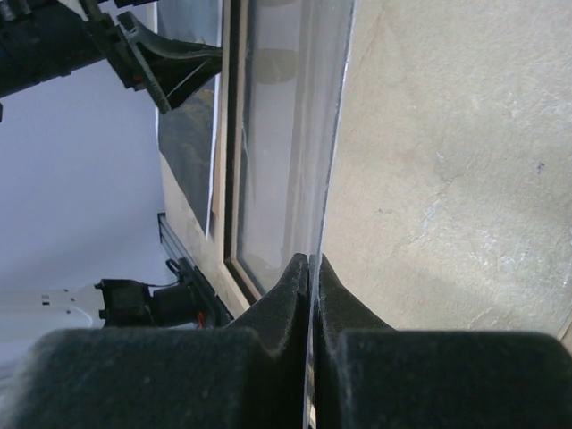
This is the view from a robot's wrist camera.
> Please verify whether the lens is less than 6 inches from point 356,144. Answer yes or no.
No.
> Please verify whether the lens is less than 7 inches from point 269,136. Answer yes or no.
No.
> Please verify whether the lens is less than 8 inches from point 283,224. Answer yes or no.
No.
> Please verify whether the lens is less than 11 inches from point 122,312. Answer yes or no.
No.
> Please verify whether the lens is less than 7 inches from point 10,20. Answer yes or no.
No.
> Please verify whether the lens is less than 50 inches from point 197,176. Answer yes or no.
Yes.
